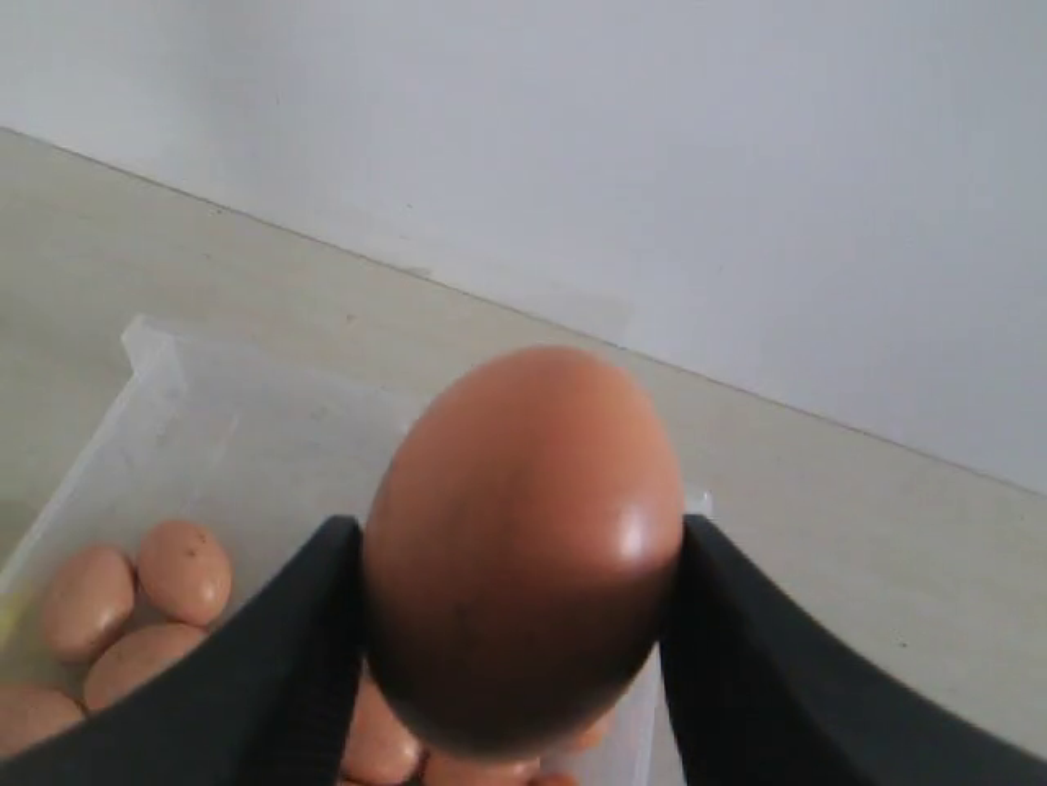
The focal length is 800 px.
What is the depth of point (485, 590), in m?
0.090
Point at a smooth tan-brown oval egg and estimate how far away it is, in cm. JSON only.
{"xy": [184, 564], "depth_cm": 41.8}
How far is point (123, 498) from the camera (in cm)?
48.0
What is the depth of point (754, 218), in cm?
49.2
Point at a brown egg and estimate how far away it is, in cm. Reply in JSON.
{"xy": [525, 531], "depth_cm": 9.1}
